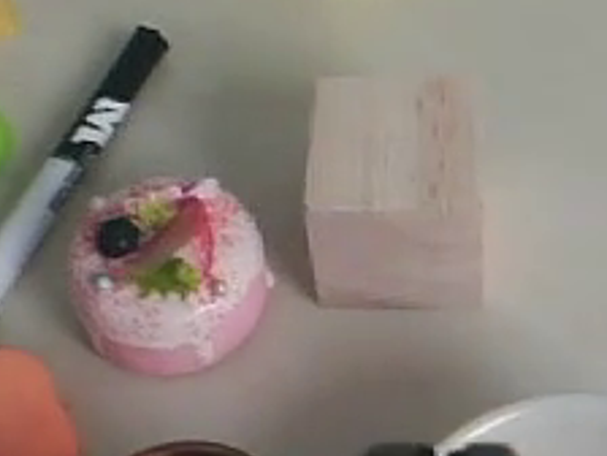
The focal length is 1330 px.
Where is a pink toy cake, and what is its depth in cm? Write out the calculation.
Location: (172, 278)
Edge pixels: (76, 307), (261, 245)
Apparent size = √((261 − 76)² + (307 − 245)²) = 195 px
Real size ≈ 6.5 cm
Depth = focal length × real size ÷ apparent size = 1330 × 6.5 ÷ 195 = 44.3 cm
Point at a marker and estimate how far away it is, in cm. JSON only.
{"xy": [88, 137], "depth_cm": 52.5}
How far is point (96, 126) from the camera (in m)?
0.529
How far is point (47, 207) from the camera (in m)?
0.506
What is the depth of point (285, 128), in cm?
54.2
